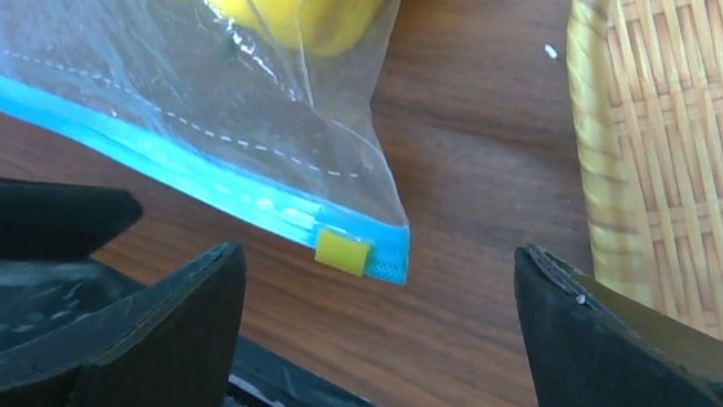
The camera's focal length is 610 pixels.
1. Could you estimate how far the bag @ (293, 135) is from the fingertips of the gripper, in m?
roughly 0.036 m
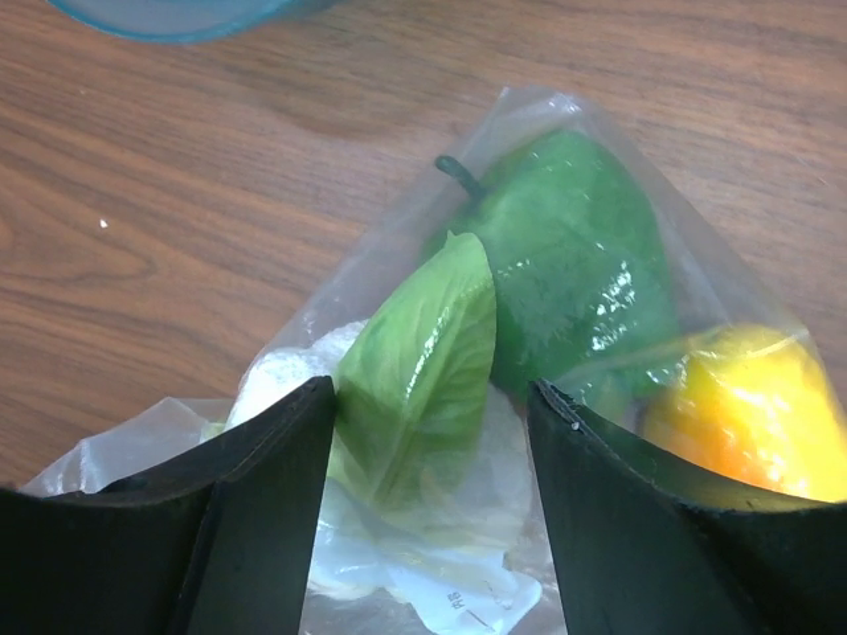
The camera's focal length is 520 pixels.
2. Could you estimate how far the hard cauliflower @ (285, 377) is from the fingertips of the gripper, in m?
roughly 0.045 m
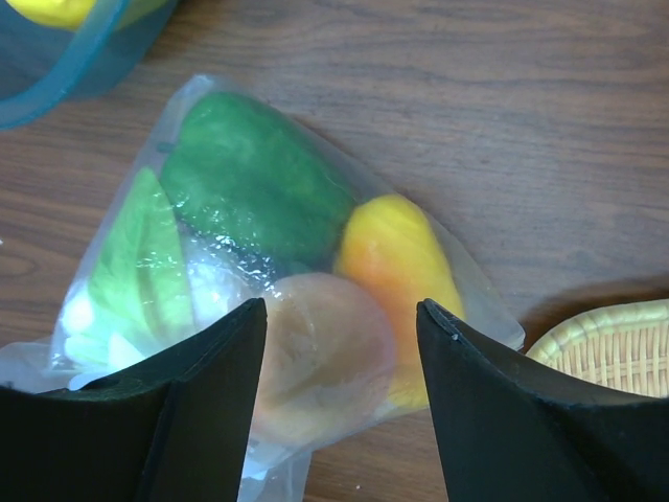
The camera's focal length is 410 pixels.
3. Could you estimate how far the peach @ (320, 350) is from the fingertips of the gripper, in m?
roughly 0.034 m
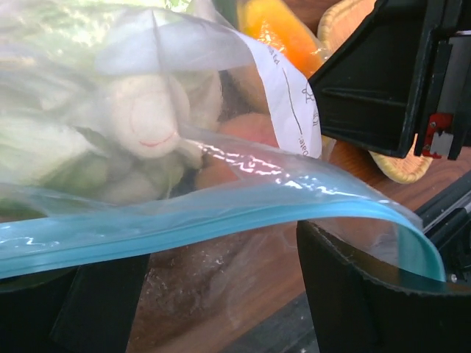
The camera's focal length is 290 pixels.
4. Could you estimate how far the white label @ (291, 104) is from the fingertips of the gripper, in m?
roughly 0.069 m
